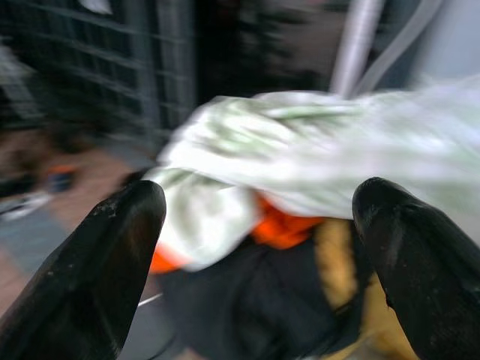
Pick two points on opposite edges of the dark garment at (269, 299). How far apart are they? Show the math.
Actual size: about 18.1 cm
Opposite edges: (165, 299), (361, 299)
Apparent size = 361 - 165 = 196 px
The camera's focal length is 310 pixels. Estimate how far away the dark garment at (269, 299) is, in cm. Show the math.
Distance from the camera = focal length * actual size / apparent size = 310 * 18.1 / 196 = 28.6 cm
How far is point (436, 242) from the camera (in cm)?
6.5
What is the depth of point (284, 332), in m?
0.260
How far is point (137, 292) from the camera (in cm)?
8.0
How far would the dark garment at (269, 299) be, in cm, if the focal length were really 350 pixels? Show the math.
Distance from the camera = focal length * actual size / apparent size = 350 * 18.1 / 196 = 32.3 cm
